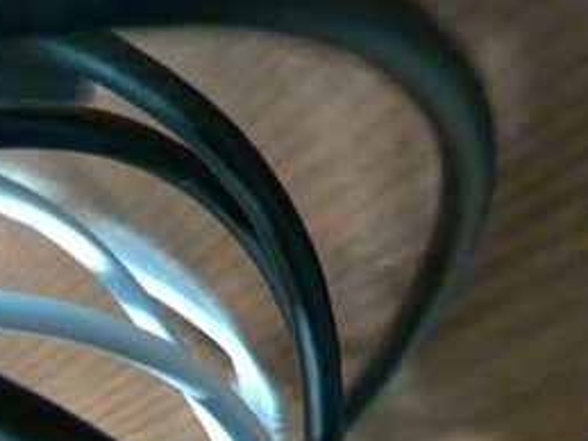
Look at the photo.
[INFO] the spot at <173, 414> / the spot at <291, 3> distance (meters): 0.094
[INFO] point-to-point distance the spot at <414, 421>–the spot at <137, 221> (meters): 0.082
[INFO] the spot at <414, 421> distance from viewpoint (meters): 0.127
[INFO] the spot at <570, 389> distance from viewpoint (meters): 0.109
[INFO] the spot at <239, 337> to the spot at <570, 389> straight line (meters): 0.070
[INFO] nearest to cam (the spot at <291, 3>|the spot at <173, 414>): spot at <291, 3>
